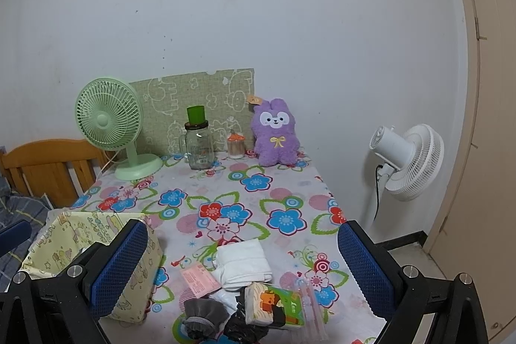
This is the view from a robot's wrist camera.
Prompt: Any idea how wide the purple plush at pixel (272, 125) is in m? Just the number.
Response: 0.123

Prompt: Any idea how far the white fan at pixel (414, 155) is from the grey pouch at pixel (205, 314) in m? Just the number.
Response: 0.757

